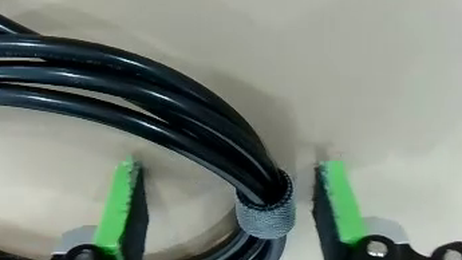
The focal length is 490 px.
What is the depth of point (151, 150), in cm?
15.2
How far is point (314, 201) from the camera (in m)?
0.154
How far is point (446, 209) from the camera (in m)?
0.163
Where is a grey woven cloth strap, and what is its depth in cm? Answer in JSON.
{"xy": [265, 216], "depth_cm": 13.5}
